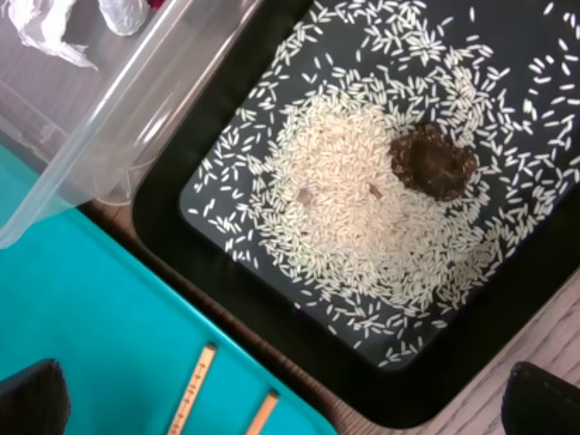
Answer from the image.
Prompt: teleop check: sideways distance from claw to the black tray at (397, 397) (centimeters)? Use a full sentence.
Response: To line the gripper up with the black tray at (397, 397), it needs to move 6.5 centimeters to the right.

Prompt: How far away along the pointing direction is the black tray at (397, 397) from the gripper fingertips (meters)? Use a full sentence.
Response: In the gripper's forward direction, the gap from the tips to the black tray at (397, 397) measures 0.123 meters.

